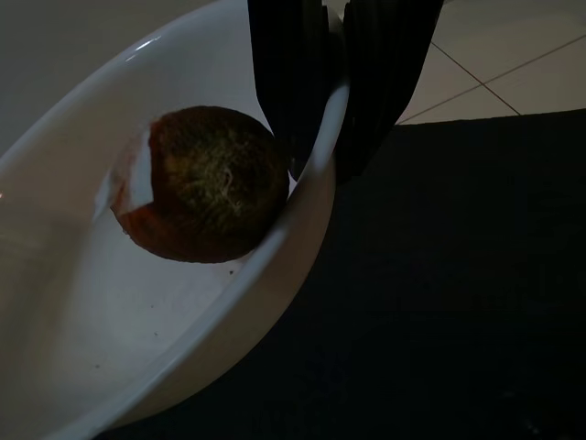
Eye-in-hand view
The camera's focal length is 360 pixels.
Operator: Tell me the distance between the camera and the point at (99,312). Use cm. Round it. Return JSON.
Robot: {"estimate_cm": 15}
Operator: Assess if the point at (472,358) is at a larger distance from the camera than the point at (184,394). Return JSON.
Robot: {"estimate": true}
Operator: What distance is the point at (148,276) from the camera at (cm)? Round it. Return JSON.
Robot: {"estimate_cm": 14}
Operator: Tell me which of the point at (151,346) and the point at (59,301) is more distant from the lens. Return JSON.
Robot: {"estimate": "point at (59,301)"}
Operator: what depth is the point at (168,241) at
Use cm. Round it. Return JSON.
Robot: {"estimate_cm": 7}
